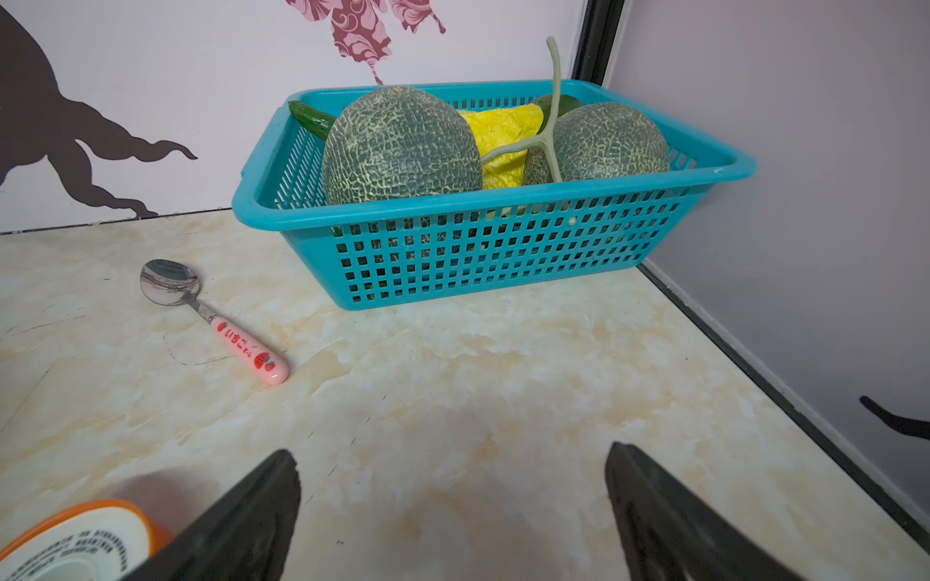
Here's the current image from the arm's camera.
Measured sideways from the fingers, the position of the teal basket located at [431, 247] is 1.7 cm to the left.
Projected onto the approach axis, the distance from the fingertips to the teal basket comes to 14.4 cm.
Horizontally, the spoon is offset from the gripper to the left.
Along the tool axis, the spoon sits beyond the tool tip by 17.7 cm.
From the hand camera's perspective, the teal basket is offset from the gripper centerline by 0.8 cm up.
